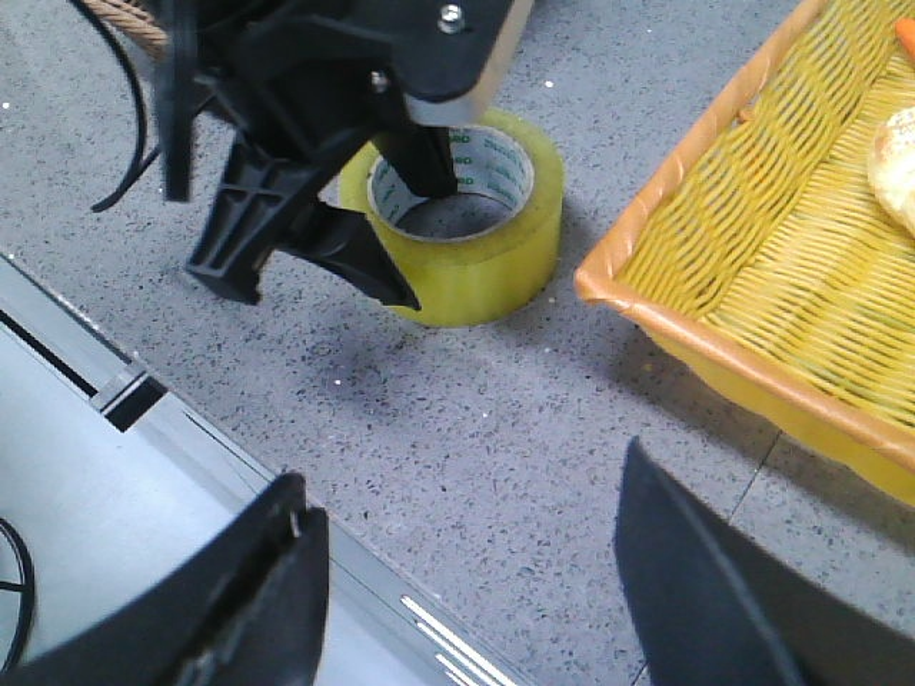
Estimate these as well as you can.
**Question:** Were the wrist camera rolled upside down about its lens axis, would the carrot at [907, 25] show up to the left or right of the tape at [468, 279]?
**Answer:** left

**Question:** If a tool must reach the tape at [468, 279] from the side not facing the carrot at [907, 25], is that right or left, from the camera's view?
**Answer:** left

